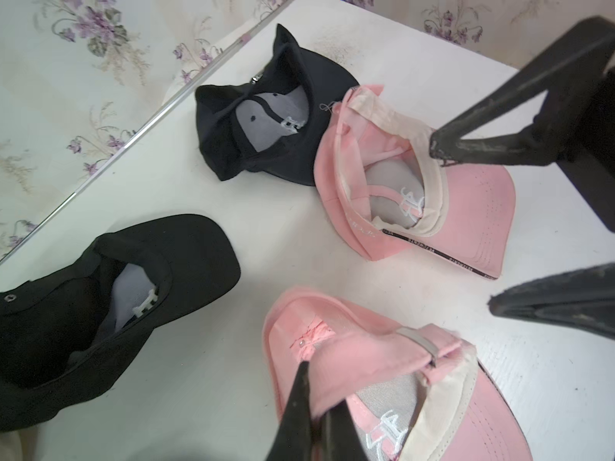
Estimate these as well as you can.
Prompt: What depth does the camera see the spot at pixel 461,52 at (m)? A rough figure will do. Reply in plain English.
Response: 0.43 metres.

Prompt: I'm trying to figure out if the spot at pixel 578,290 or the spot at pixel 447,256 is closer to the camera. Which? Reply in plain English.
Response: That's the spot at pixel 578,290.

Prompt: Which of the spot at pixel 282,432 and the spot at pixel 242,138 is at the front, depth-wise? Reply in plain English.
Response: The spot at pixel 282,432 is the nearer one.

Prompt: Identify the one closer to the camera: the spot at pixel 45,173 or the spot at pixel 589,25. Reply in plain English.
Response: It's the spot at pixel 589,25.

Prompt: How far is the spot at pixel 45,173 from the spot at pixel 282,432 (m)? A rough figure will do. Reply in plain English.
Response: Estimated: 0.55 metres.

